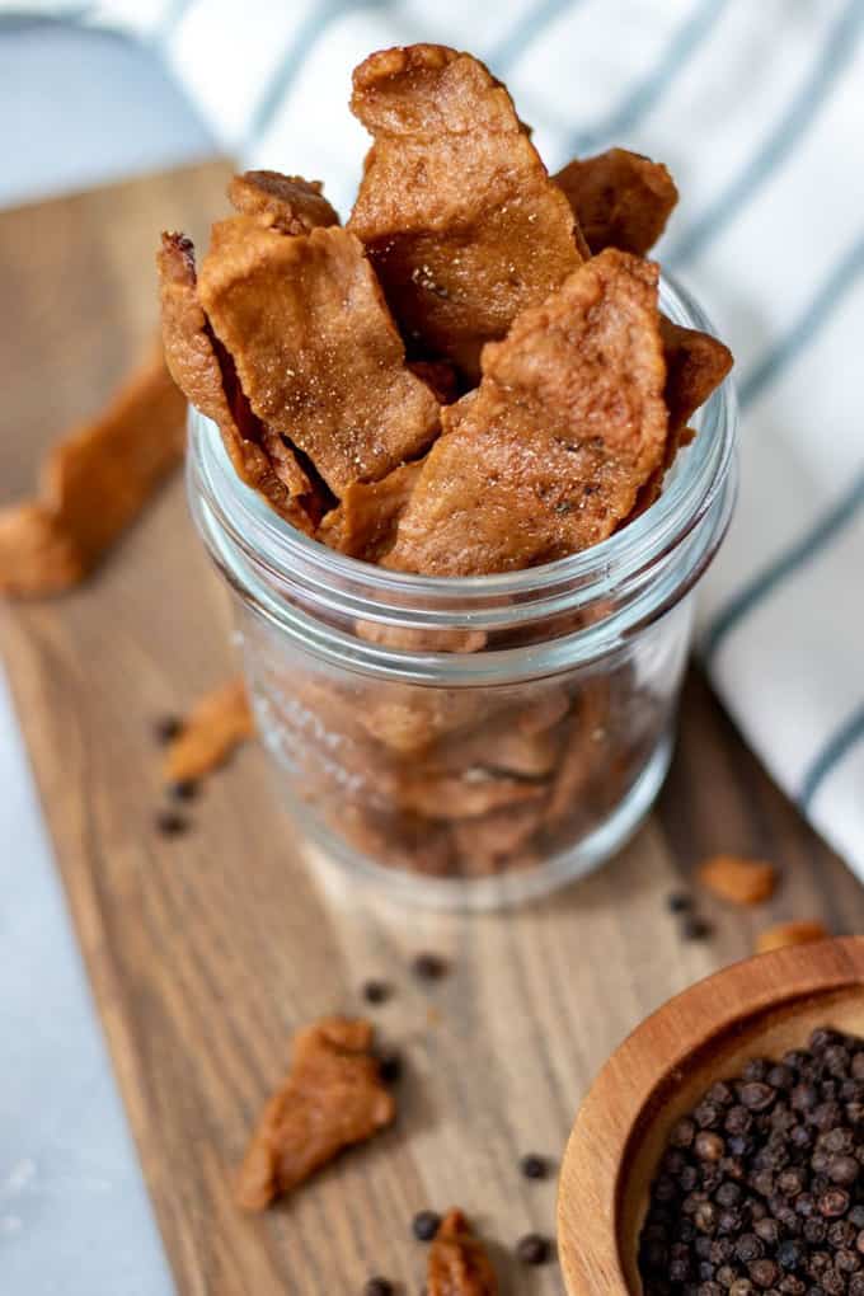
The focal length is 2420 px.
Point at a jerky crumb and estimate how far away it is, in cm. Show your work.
Pixel: (738, 879)
Edge pixels: (699, 872), (776, 884)
Size in the image = sqrt((776 - 699)**2 + (884 - 872)**2) = 78 px
Physical size ~ 1.5 cm
Distance from the camera = focal length * physical size / size in the image = 2420 * 1.5 / 78 = 46.5 cm
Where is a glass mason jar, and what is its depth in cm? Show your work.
Pixel: (473, 682)
Edge pixels: (261, 723), (690, 630)
Size in the image = sqrt((690 - 261)**2 + (723 - 630)**2) = 439 px
Physical size ~ 7.4 cm
Distance from the camera = focal length * physical size / size in the image = 2420 * 7.4 / 439 = 40.8 cm
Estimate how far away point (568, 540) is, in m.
0.375
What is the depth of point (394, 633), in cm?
38.2
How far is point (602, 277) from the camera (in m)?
0.350
